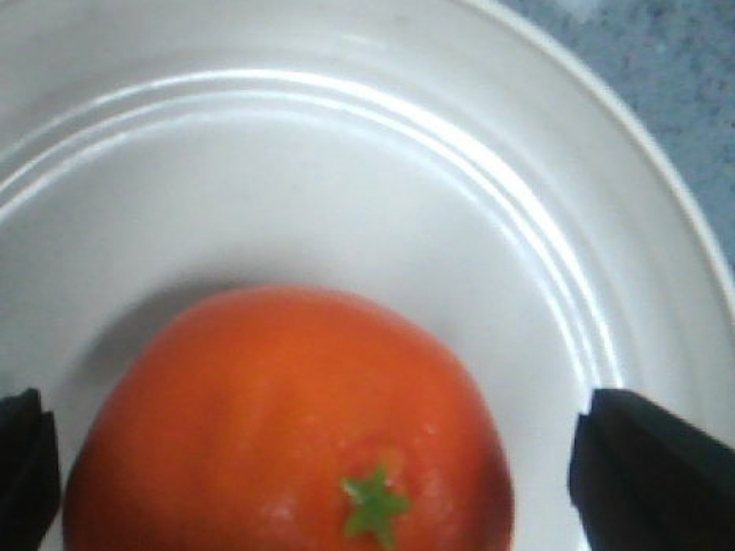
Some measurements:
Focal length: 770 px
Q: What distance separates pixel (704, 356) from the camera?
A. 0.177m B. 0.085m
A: A
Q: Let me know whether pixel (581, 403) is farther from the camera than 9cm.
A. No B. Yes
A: B
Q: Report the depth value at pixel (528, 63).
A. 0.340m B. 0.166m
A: B
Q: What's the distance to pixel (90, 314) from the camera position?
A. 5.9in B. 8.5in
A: A
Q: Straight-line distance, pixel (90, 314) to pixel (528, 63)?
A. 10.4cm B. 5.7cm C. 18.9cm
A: A
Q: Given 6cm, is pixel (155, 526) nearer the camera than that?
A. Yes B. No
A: B
